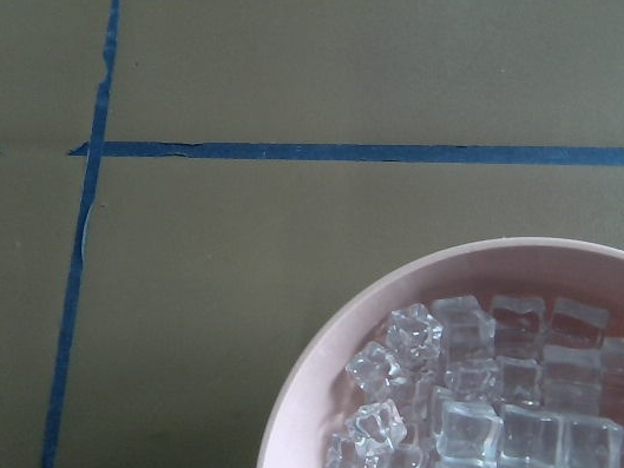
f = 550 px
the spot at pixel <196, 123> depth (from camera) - 0.349 metres
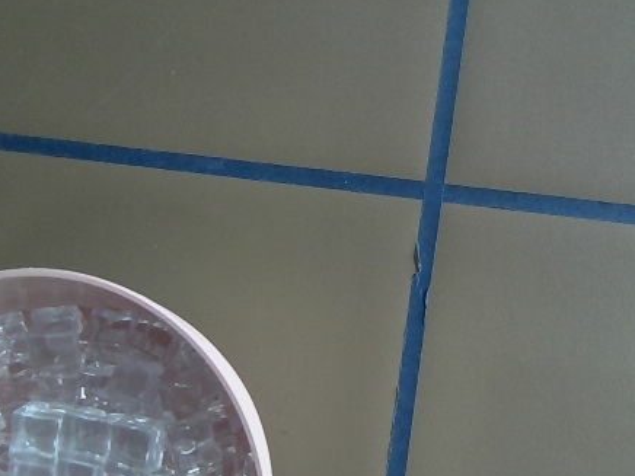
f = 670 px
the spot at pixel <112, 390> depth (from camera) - 0.327 metres
